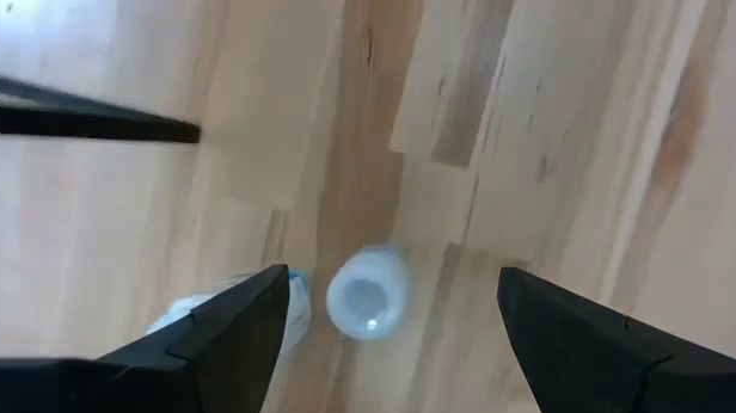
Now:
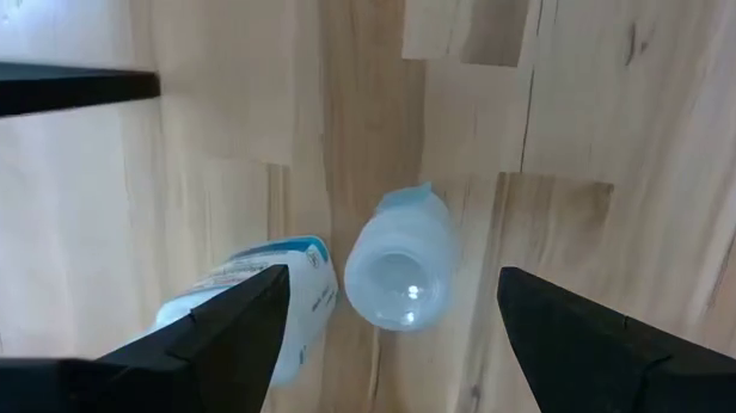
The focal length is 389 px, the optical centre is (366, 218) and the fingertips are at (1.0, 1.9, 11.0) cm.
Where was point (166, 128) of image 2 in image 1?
[196, 169]
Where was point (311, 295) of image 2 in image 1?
[295, 311]
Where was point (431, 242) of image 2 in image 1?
[396, 280]
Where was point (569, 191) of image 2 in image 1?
[498, 261]
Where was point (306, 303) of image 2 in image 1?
[292, 316]
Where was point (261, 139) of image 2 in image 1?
[271, 189]
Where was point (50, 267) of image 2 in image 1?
[55, 271]
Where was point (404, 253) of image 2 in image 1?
[376, 282]
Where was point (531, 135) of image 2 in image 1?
[473, 219]
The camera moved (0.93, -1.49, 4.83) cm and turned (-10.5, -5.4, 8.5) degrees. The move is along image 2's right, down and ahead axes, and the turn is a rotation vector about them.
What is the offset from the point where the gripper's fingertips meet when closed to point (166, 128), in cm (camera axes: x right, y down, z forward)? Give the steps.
Match in image 1: (196, 169)
Lens distortion: small
With the camera's turn undone = (196, 169) rotated by (10.5, 5.4, -8.5) degrees = (223, 121)
Disparity in x = 223 - 166 = 57 px
Pixels from centre = 223 - 366 = -143 px
Depth = (focal length · move right - pixels from centre · move ahead) / disparity = (389 · 0.93 - (-143) · 4.83) / 57 = (361.77 - (-690.69)) / 57 = 1052.46 / 57 = 18.5 cm
Right of the camera = (x - centre x) · depth / focal length = (166 - 366) · 18.5 / 389 = -9.5 cm
Down from the camera = (y - centre y) · depth / focal length = (128 - 218) · 18.5 / 389 = -4.3 cm
From the fingertips = (right, down, depth) - fingertips = (-9.5, -4.3, 18.5) - (1.0, 1.9, 11.0) = (-10.5, -6.2, 7.5) cm
Between the fingers? no
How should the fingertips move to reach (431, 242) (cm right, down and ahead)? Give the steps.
Match in image 1: (396, 280)
Lens distortion: small
With the camera's turn undone = (396, 280) rotated by (10.5, 5.4, -8.5) degrees = (436, 201)
Disparity in y = 201 - 242 = -41 px
Pixels from centre = 201 - 218 = -17 px
Depth = (focal length · move down - pixels from centre · move ahead) / disparity = (389 · (-1.49) - (-17) · 4.83) / (-41) = (-579.61 - (-82.11)) / (-41) = -497.5 / (-41) = 12.1 cm
Right of the camera = (x - centre x) · depth / focal length = (431 - 366) · 12.1 / 389 = 2.0 cm
Down from the camera = (y - centre y) · depth / focal length = (242 - 218) · 12.1 / 389 = 0.7 cm
From the fingertips = (right, down, depth) - fingertips = (2.0, 0.7, 12.1) - (1.0, 1.9, 11.0) = (1.0, -1.2, 1.1) cm
Between the fingers? maybe
